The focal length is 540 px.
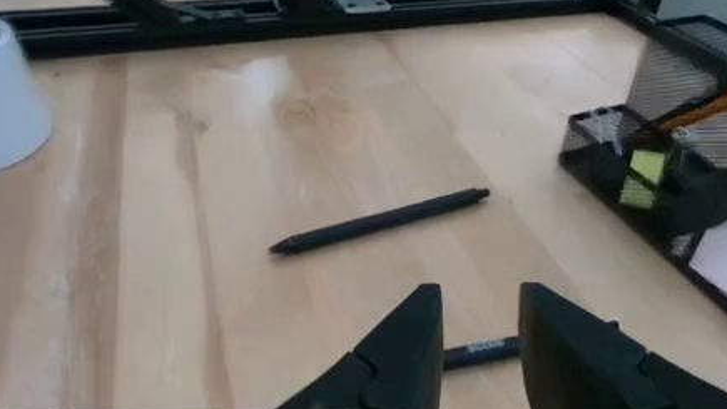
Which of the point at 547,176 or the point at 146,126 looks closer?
the point at 547,176

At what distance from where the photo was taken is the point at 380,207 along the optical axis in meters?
0.348

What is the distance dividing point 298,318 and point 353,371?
21.6cm

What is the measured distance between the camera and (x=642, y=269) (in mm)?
301

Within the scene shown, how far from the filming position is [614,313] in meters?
0.277

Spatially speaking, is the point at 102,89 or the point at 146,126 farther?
the point at 102,89

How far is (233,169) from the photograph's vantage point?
38.1cm

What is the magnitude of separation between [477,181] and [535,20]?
338 millimetres

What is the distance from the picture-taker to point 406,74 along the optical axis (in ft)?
1.636

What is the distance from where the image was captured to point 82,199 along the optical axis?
1.167 feet

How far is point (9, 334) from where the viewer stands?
27.5 centimetres

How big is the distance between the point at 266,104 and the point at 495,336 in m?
0.276

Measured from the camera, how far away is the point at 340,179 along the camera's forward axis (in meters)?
0.371

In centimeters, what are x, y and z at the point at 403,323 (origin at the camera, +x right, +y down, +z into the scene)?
(0.6, 1.9, 8.4)

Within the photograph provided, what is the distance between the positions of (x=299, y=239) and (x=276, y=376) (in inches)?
3.38

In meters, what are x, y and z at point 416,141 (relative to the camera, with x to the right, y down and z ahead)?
(0.041, -0.048, 0.409)

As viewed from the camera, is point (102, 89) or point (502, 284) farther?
point (102, 89)

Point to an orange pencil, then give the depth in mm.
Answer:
(724, 102), 307 mm
